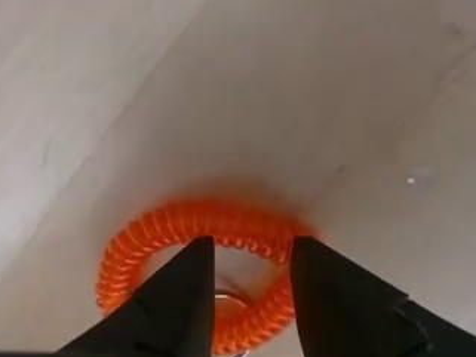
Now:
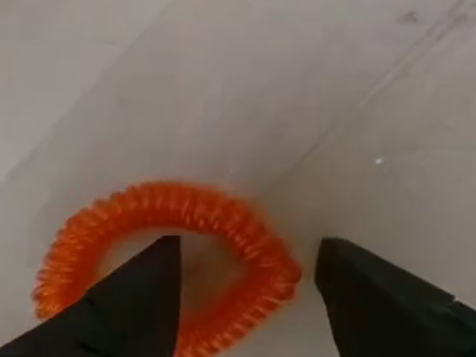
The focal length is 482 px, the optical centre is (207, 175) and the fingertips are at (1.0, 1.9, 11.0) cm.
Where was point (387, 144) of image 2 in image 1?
[421, 162]
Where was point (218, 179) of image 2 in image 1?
[255, 192]
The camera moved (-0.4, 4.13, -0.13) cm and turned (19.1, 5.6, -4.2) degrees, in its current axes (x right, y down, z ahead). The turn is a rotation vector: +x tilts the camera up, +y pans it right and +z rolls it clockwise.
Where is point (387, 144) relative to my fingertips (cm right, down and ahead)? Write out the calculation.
Match in image 1: (421, 162)
Lens distortion: small
Without the rotation = (421, 162) rotated by (-19.1, -5.6, 4.2) degrees = (370, 339)
Disparity in y = 339 - 144 = 195 px
Pixels from centre = 339 - 175 = 164 px
Depth = (focal length * move down - pixels from centre * move ahead) / disparity = (482 * 4.13 - 164 * (-0.13)) / 195 = (1990.66 - (-21.32)) / 195 = 2011.98 / 195 = 10.3 cm
Right of the camera = (x - centre x) * depth / focal length = (387 - 207) * 10.3 / 482 = 3.8 cm
Down from the camera = (y - centre y) * depth / focal length = (144 - 175) * 10.3 / 482 = -0.7 cm
From the fingertips = (right, down, depth) - fingertips = (3.8, -0.7, 10.3) - (1.0, 1.9, 11.0) = (2.8, -2.6, -0.7) cm
Between the fingers? no
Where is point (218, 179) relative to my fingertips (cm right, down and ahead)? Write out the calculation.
Match in image 1: (255, 192)
Lens distortion: small
Without the rotation = (255, 192) rotated by (-19.1, -5.6, 4.2) degrees = (201, 363)
Disparity in y = 363 - 179 = 184 px
Pixels from centre = 363 - 175 = 188 px
Depth = (focal length * move down - pixels from centre * move ahead) / disparity = (482 * 4.13 - 188 * (-0.13)) / 184 = (1990.66 - (-24.44)) / 184 = 2015.1 / 184 = 11.0 cm
Right of the camera = (x - centre x) * depth / focal length = (218 - 207) * 11.0 / 482 = 0.3 cm
Down from the camera = (y - centre y) * depth / focal length = (179 - 175) * 11.0 / 482 = 0.1 cm
From the fingertips = (right, down, depth) - fingertips = (0.3, 0.1, 11.0) - (1.0, 1.9, 11.0) = (-0.7, -1.8, 0.0) cm
Between the fingers? maybe
